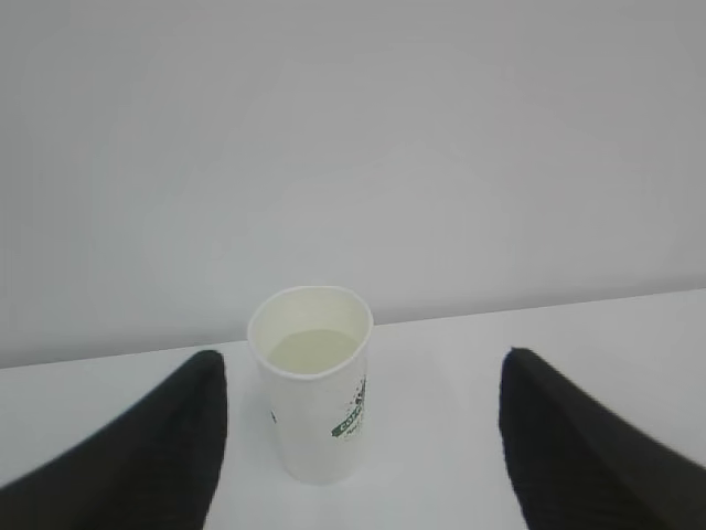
Q: How long is it, the cup @ (310, 380)? Tell me briefly.
A: Approximately 13.0 cm.
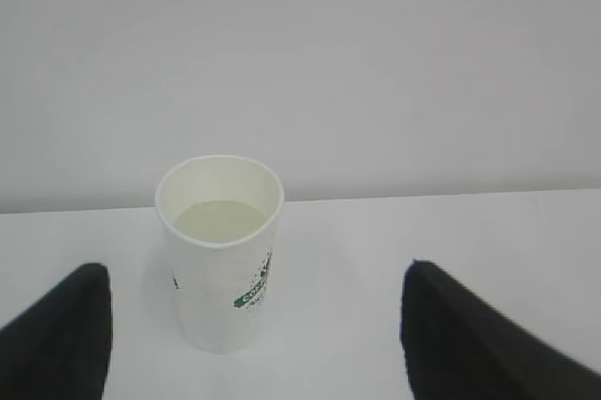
Q: How long is it, the paper cup @ (221, 249)? Tell me briefly.
A: Approximately 13.2 cm.
